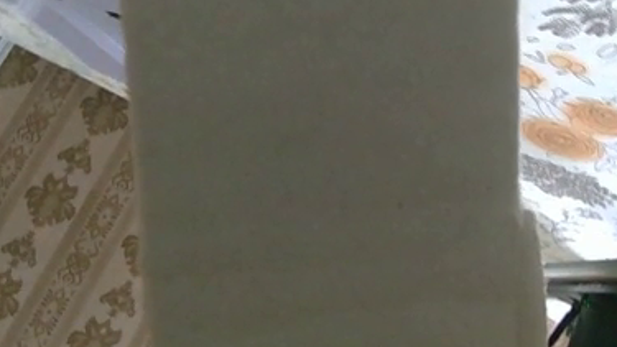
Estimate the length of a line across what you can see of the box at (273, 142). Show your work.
Actual span ≈ 3.1 cm
Opposite edges: (136, 150), (516, 130)
Span in the image = √((516 − 136)² + (150 − 130)²) = 381 px
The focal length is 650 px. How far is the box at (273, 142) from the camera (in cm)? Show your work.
Depth = focal length × actual span / span in the image = 650 × 3.1 / 381 = 5.3 cm
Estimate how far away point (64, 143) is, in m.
0.851
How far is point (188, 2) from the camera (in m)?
0.051
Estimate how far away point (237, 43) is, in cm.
5.1
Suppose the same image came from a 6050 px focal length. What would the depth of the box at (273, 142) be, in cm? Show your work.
Depth = focal length × actual span / span in the image = 6050 × 3.1 / 381 = 49.2 cm
